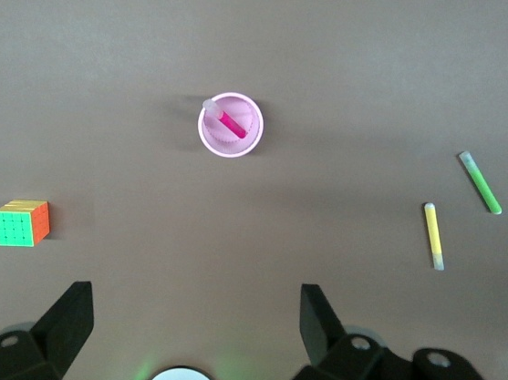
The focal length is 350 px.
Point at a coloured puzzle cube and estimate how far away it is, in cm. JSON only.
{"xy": [22, 222], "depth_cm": 56.3}
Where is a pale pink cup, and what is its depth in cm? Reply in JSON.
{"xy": [243, 147], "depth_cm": 51.7}
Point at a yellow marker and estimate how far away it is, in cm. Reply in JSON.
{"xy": [430, 208], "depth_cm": 61.6}
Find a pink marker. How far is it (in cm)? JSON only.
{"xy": [209, 104], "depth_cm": 47.0}
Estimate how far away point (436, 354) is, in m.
0.095
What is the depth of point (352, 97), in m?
0.577
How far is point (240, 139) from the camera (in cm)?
57.9
